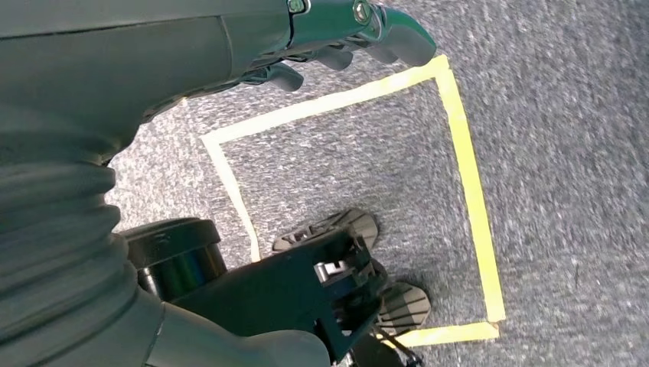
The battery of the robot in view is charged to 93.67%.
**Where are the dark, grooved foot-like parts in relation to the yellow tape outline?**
Inside the outline

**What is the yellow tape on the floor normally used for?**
Marking out an area

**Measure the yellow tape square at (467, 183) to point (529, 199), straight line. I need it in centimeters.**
8.8

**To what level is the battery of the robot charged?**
The battery of the robot is charged to 93.67%.

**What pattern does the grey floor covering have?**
A speckled, mottled pattern

